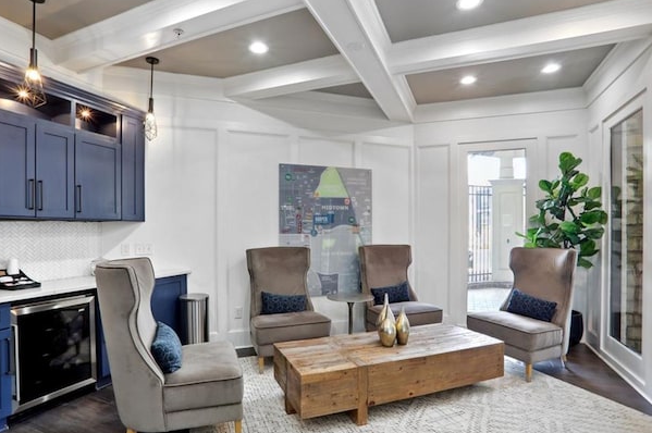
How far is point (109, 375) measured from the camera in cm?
323

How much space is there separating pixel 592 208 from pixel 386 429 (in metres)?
3.09

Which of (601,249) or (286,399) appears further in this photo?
(601,249)

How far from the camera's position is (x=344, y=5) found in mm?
2470

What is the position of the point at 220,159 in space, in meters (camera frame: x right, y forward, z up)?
(-1.18, 4.32, 0.64)

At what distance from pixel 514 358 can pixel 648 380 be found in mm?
936

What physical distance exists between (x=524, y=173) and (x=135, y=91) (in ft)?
15.1

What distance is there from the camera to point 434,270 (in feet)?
17.0

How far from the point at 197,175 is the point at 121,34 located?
5.25 ft

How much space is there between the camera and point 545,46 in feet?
10.3

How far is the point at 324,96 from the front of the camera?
4.81 meters

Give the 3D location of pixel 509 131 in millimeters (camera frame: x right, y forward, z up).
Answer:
(2294, 4871, 1065)

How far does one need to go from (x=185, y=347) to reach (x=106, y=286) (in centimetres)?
91

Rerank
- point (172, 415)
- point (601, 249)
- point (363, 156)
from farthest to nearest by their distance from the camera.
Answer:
point (363, 156)
point (601, 249)
point (172, 415)

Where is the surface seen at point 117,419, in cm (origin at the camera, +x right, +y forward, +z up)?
(-147, 270, -143)

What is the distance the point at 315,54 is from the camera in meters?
3.68

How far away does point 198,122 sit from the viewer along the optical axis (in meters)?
4.26

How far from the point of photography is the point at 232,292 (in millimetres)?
4347

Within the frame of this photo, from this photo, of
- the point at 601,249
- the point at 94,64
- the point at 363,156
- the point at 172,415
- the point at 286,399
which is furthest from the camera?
the point at 363,156

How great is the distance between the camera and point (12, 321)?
2572 mm

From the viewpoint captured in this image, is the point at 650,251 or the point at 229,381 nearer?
the point at 229,381

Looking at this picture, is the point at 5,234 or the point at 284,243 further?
the point at 284,243

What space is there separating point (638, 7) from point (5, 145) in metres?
4.68
